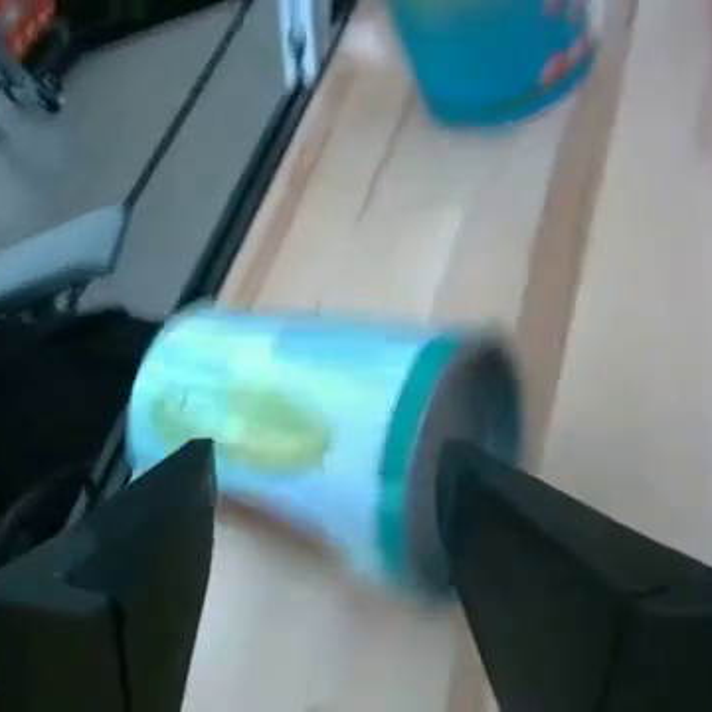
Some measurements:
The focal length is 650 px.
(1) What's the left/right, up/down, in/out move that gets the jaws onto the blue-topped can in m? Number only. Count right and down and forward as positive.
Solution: (0.067, -0.077, 0.146)
